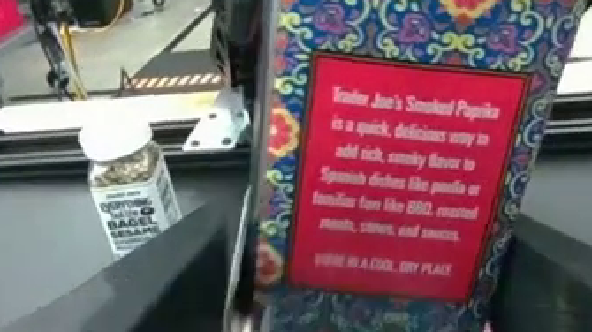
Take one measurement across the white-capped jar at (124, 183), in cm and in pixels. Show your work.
Physical size ≈ 4.9 cm
Edges: (93, 194), (167, 170)
Apparent size = √((167 − 93)² + (194 − 170)²) = 78 px
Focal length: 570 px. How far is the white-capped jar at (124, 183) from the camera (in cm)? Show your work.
Distance = focal length × physical size / apparent size = 570 × 4.9 / 78 = 35.8 cm
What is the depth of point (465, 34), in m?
0.076
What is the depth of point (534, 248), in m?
0.083
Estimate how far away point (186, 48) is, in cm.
346.8
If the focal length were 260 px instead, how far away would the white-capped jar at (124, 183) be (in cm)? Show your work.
Distance = focal length × physical size / apparent size = 260 × 4.9 / 78 = 16.3 cm
